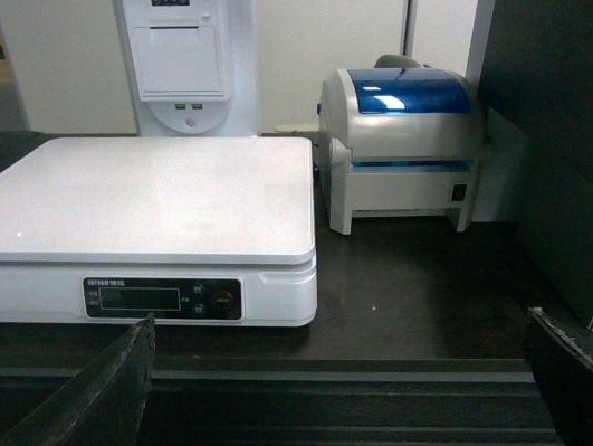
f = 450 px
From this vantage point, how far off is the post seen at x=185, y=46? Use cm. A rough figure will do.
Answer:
58
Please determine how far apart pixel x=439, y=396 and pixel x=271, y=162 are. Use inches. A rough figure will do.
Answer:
12
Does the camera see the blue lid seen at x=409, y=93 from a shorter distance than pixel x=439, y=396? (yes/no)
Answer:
No.
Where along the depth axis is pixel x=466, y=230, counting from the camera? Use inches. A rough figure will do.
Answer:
22
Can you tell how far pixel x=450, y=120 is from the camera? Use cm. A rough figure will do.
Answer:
50
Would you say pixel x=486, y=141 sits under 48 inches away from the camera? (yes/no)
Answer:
Yes.
